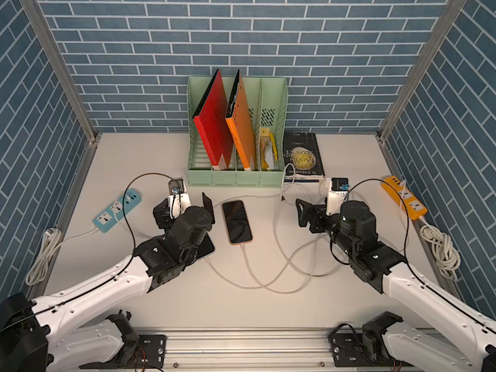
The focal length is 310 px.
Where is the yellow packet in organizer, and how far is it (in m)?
(268, 151), 1.118 m
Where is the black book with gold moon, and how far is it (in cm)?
(300, 149), 114.8 cm
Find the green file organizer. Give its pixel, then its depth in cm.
(265, 98), 105.7 cm
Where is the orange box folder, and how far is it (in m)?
(238, 118), 0.874 m
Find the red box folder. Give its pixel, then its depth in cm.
(212, 121), 86.0 cm
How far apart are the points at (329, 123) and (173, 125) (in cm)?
63.6
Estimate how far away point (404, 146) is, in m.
1.150
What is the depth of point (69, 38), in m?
0.962
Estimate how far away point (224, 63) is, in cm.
102.4
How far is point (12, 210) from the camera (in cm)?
80.8
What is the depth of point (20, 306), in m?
0.425
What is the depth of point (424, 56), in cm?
99.5
